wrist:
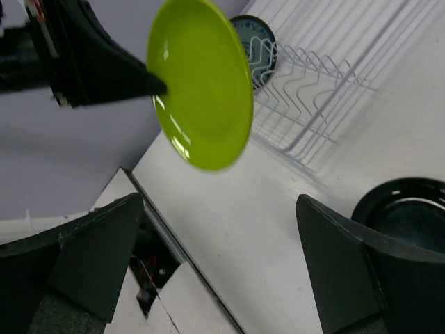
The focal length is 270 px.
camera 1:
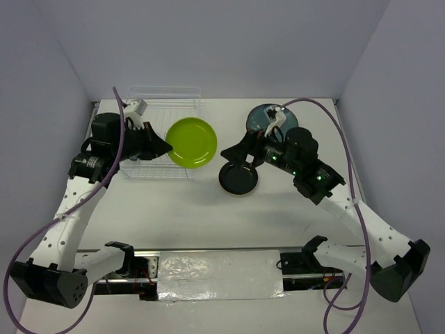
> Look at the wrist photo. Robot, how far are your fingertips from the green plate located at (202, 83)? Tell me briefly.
Measured at the fingertips, my distance to the green plate located at (202, 83) is 145 mm.
